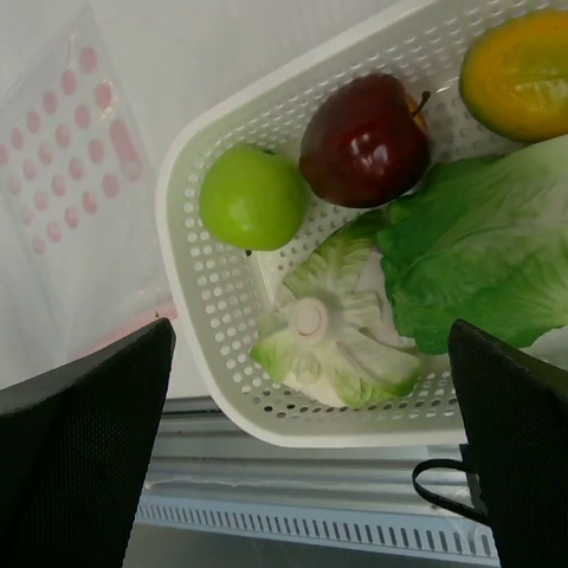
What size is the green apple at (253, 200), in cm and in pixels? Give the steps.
Physical span: about 7.7 cm
Edges: (204, 182), (303, 218)
Span in pixels = sqrt((303 - 204)^2 + (218 - 182)^2) = 105 px
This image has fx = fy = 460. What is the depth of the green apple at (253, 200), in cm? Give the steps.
Distance = focal length * physical span / span in pixels = 460 * 7.7 / 105 = 33.7 cm
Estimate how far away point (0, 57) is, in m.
0.559
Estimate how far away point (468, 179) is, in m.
0.257
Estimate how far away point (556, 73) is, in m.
0.227
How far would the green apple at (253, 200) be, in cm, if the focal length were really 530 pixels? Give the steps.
Distance = focal length * physical span / span in pixels = 530 * 7.7 / 105 = 38.9 cm
